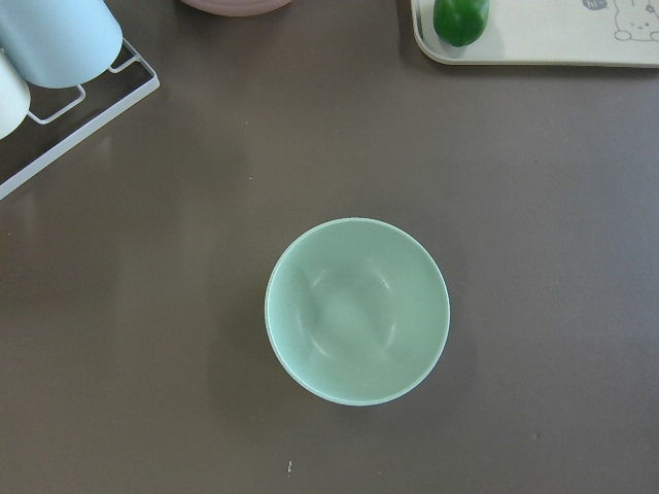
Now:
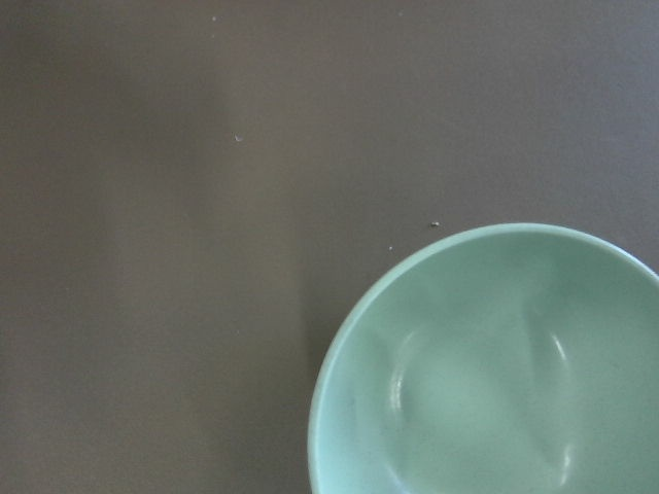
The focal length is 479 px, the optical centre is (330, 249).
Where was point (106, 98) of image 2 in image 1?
[188, 152]
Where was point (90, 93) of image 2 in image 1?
[180, 148]
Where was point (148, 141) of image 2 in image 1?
[205, 174]
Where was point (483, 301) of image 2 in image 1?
[358, 265]
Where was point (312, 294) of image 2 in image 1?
[275, 255]
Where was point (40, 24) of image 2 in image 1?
[162, 115]
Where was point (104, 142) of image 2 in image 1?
[184, 172]
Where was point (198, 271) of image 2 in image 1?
[220, 237]
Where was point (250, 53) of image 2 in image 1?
[260, 139]
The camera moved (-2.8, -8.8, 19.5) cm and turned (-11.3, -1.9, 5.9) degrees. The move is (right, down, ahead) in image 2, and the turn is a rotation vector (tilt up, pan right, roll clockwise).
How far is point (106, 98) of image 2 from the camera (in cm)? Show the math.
Same point in image 1: (188, 152)
Lens distortion: small
With the camera's turn undone = (188, 152) rotated by (11.3, 1.9, -5.9) degrees = (183, 65)
Parallax in x = 183 - 106 = 77 px
Pixels from centre = 183 - 330 = -147 px
Depth = (focal length * move right - pixels from centre * move ahead) / parallax = (479 * (-2.8) - (-147) * 19.5) / 77 = (-1341.2 - (-2866.5)) / 77 = 1525.3 / 77 = 19.8 cm
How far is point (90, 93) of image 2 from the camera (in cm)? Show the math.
Same point in image 1: (180, 148)
Lens distortion: small
With the camera's turn undone = (180, 148) rotated by (11.3, 1.9, -5.9) degrees = (174, 62)
Parallax in x = 174 - 90 = 84 px
Pixels from centre = 174 - 330 = -156 px
Depth = (focal length * move right - pixels from centre * move ahead) / parallax = (479 * (-2.8) - (-156) * 19.5) / 84 = (-1341.2 - (-3042)) / 84 = 1700.8 / 84 = 20.2 cm
